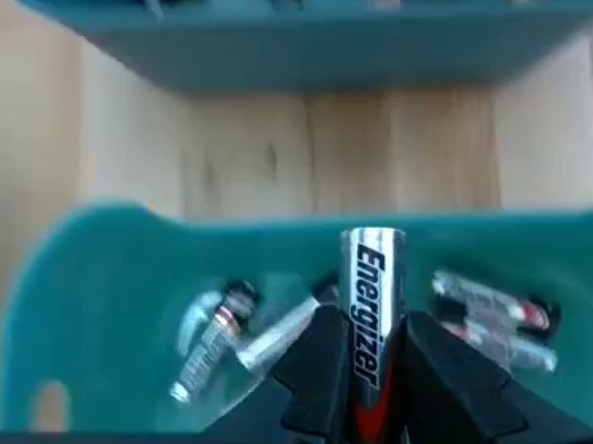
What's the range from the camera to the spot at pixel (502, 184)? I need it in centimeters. 21
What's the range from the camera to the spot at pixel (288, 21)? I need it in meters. 0.15
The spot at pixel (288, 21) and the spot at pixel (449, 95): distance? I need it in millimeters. 100
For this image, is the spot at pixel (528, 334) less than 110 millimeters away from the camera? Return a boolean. False
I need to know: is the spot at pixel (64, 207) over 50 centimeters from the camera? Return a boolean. False
